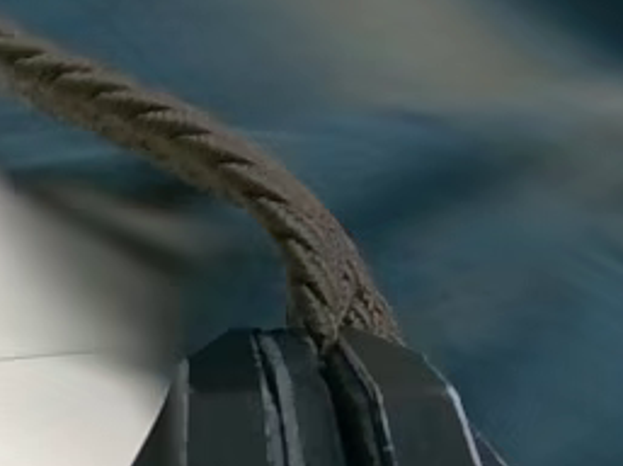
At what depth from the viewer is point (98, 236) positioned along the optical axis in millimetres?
223

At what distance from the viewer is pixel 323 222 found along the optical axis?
0.094 m

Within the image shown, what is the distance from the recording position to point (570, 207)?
261 mm

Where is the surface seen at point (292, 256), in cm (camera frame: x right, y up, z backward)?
(-0.2, -0.2, -9.1)

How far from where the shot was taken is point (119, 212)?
22.8 centimetres

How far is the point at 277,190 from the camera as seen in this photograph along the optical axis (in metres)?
0.094

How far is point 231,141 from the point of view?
97 mm

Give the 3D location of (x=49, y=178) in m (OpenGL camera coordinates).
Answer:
(-0.064, 0.013, -0.228)

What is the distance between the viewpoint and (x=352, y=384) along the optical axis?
7.4 centimetres

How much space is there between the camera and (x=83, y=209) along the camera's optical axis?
0.227 metres

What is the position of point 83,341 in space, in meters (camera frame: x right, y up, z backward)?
(-0.050, -0.023, -0.204)

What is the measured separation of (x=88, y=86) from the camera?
0.098 metres
